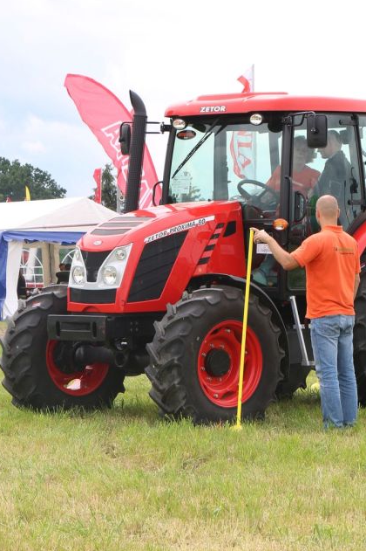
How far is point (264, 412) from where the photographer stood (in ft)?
26.2

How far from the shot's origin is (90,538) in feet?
15.6

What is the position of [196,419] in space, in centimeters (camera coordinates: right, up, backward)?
(10, -103, -757)

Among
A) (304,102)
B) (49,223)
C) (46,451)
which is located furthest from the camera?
(49,223)

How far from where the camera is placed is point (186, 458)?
663 cm

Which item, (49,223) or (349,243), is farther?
(49,223)

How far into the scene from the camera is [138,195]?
877cm

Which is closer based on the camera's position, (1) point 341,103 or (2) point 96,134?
(1) point 341,103

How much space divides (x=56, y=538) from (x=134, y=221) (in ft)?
12.5

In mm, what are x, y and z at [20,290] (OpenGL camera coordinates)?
(-3504, -327, -23230)

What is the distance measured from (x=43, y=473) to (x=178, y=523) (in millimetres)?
1418

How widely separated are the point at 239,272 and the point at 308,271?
833 mm

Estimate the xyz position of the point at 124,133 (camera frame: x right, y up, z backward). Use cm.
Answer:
(-47, 113, -863)

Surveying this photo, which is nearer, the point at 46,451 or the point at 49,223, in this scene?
the point at 46,451

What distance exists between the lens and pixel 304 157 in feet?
27.5

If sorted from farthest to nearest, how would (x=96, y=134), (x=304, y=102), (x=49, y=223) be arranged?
1. (x=49, y=223)
2. (x=96, y=134)
3. (x=304, y=102)

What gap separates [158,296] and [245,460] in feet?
5.96

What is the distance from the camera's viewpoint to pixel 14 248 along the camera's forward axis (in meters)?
23.6

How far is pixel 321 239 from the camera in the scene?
7.53 meters

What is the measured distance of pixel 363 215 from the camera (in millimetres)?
8740

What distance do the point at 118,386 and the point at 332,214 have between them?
8.09 feet

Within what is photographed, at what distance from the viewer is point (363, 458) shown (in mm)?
6492

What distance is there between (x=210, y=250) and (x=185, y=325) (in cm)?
93
